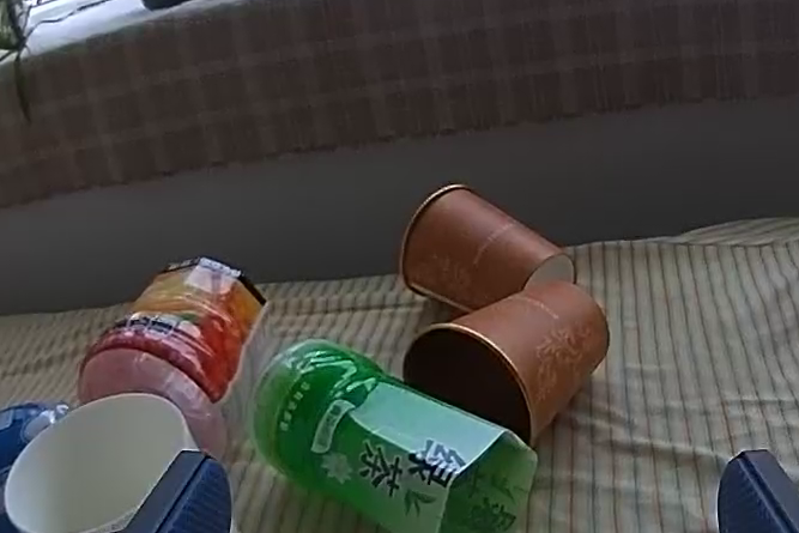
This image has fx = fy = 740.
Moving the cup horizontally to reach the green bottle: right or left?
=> right
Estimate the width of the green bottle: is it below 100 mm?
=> yes
